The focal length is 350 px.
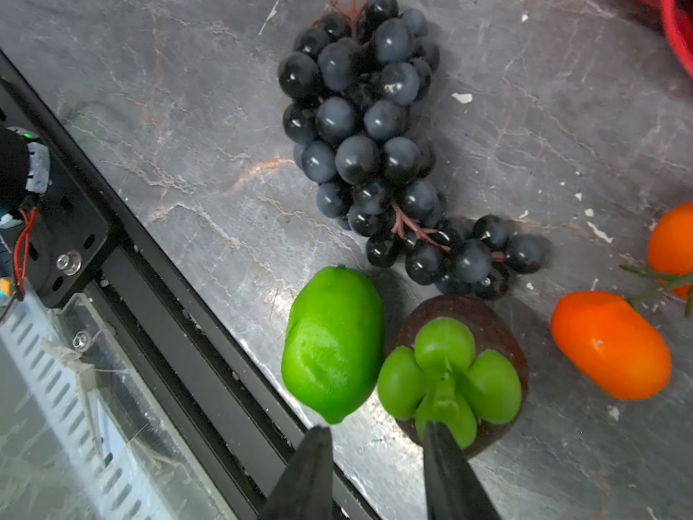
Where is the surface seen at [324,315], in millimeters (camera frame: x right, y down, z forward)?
(-9, 22, 152)

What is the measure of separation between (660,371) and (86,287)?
0.325m

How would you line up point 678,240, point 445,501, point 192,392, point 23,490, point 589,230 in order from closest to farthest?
point 445,501
point 678,240
point 589,230
point 192,392
point 23,490

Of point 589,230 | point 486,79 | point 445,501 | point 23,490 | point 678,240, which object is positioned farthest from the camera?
point 23,490

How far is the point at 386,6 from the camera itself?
175mm

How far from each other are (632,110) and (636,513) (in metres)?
0.177

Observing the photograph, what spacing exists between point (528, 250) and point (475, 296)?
33 millimetres

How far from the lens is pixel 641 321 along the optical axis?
12.5 centimetres

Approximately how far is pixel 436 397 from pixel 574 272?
0.102 m

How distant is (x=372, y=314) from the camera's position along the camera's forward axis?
0.159m

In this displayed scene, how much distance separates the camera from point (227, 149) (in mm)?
236

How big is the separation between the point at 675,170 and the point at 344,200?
6.32 inches

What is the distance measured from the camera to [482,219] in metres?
0.164

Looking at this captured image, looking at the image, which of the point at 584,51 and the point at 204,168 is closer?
the point at 584,51

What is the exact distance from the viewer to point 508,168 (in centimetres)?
17.7

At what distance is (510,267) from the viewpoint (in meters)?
0.163

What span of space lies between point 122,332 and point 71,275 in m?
0.050

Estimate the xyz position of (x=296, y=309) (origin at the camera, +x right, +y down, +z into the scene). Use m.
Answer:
(-0.023, 0.021, 0.166)

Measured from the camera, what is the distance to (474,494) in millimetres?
67

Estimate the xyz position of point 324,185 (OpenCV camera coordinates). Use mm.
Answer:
(-10, -34, 169)

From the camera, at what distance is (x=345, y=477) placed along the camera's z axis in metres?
0.189

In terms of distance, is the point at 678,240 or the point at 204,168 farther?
the point at 204,168

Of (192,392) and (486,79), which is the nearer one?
(486,79)
